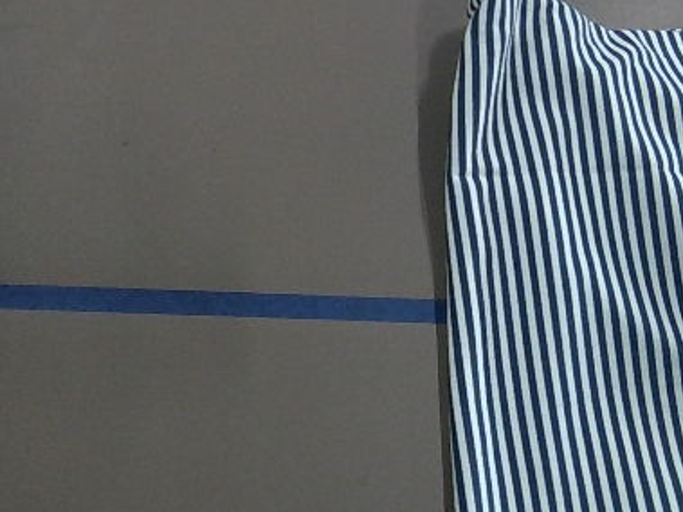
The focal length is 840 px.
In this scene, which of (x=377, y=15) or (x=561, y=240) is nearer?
(x=561, y=240)

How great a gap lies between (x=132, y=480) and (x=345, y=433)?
8.2 centimetres

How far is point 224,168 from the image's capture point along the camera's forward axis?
35.6 cm

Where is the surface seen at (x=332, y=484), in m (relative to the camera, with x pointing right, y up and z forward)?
(-0.003, -0.087, 0.325)

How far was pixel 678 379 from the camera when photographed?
336 mm

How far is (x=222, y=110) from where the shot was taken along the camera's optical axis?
36.3cm

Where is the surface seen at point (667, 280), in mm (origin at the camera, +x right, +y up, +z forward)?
(137, -10, 347)

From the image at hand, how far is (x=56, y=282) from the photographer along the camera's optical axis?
0.341 metres

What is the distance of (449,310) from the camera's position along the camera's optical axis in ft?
1.123

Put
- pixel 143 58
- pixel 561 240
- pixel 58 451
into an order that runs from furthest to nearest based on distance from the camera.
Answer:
pixel 143 58, pixel 561 240, pixel 58 451

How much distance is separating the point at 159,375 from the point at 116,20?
0.159m

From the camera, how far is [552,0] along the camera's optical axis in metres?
0.364

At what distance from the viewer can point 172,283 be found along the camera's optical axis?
34.2cm

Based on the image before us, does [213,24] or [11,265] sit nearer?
[11,265]

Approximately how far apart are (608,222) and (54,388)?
23.4cm

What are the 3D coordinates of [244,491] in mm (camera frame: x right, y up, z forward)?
(-37, -89, 323)

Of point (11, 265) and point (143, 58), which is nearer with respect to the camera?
point (11, 265)

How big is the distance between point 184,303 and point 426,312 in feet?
0.320

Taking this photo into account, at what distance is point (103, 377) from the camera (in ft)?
1.089

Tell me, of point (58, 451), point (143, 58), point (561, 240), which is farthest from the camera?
point (143, 58)

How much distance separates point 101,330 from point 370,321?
0.106m

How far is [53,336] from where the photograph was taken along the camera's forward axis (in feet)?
1.100
